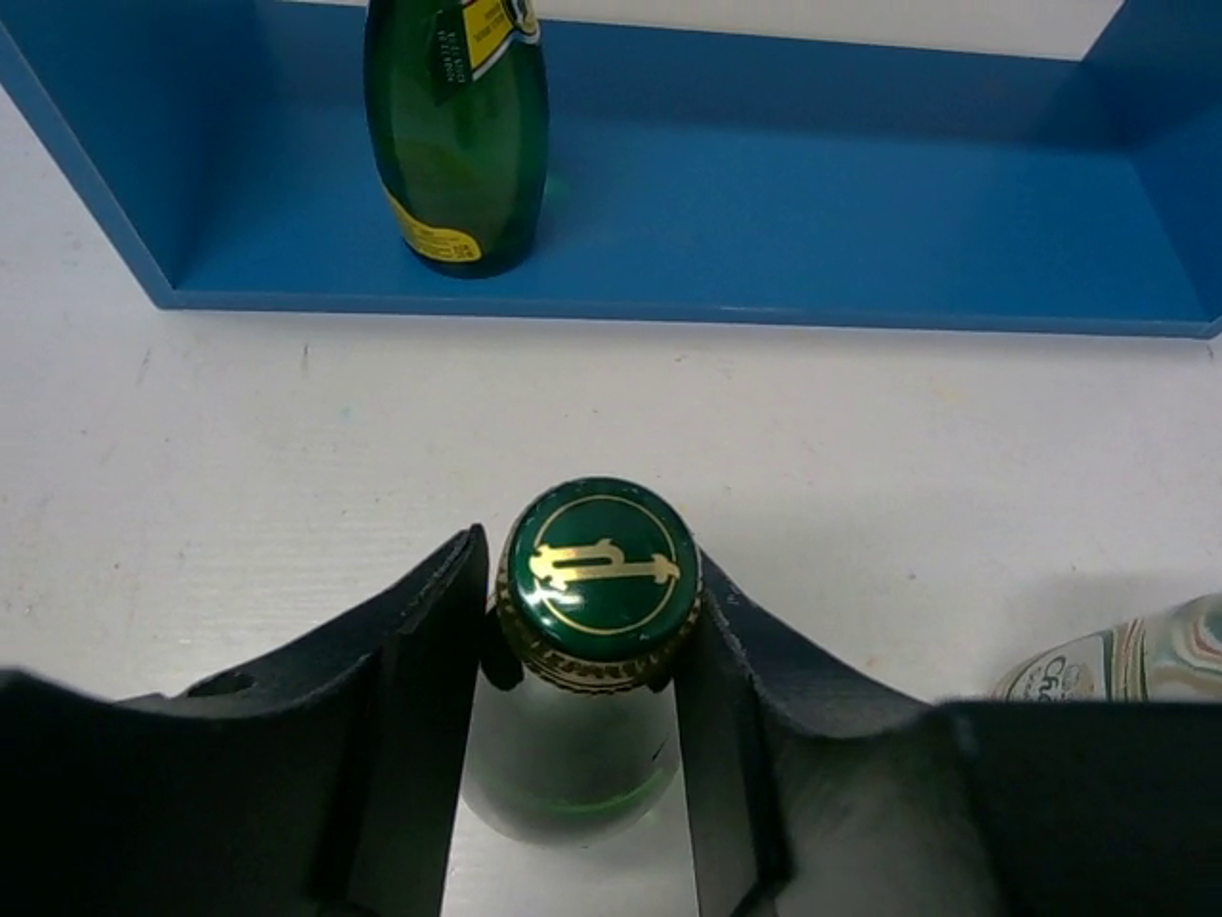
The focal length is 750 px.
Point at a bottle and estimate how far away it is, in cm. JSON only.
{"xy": [455, 77], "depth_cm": 24.2}
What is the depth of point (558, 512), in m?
0.115
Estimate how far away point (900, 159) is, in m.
0.398
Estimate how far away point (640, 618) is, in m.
0.108
